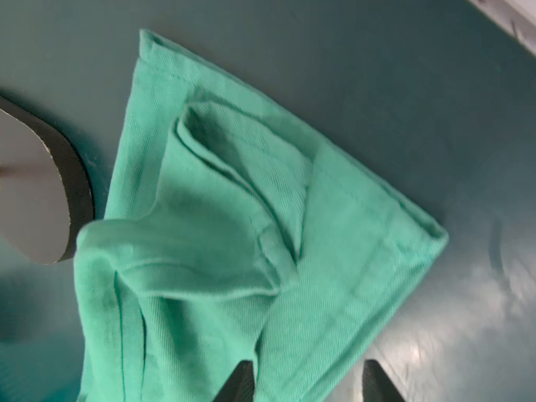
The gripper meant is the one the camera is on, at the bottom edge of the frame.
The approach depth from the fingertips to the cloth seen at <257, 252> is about 8 centimetres.
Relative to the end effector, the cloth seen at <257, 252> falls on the left.
